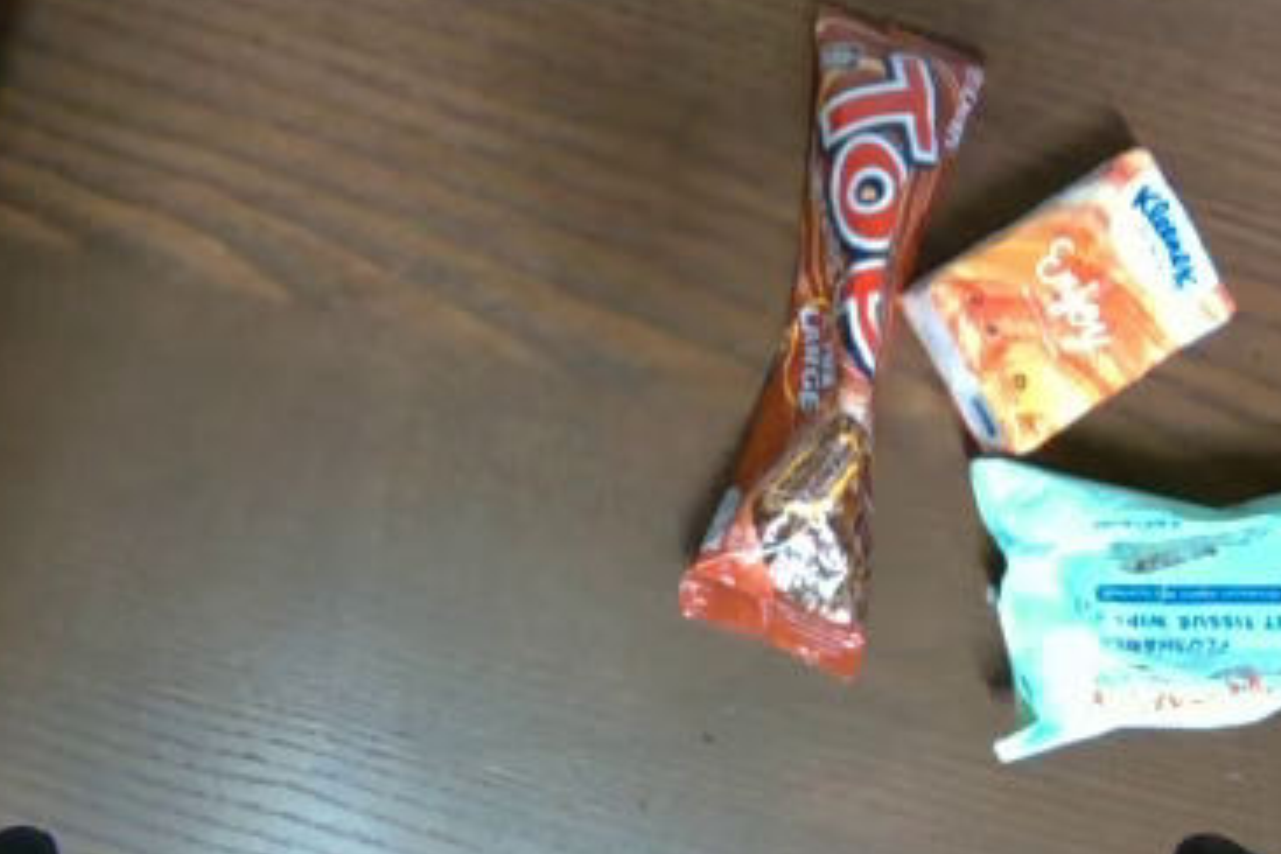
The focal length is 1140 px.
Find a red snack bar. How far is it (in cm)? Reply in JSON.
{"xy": [778, 575], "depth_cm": 30.0}
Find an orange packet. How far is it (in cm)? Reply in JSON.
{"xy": [1051, 316], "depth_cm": 29.7}
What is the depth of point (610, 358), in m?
0.322
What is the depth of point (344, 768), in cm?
32.1
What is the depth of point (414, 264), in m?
0.320
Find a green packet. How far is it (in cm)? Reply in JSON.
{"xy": [1191, 610], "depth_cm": 28.8}
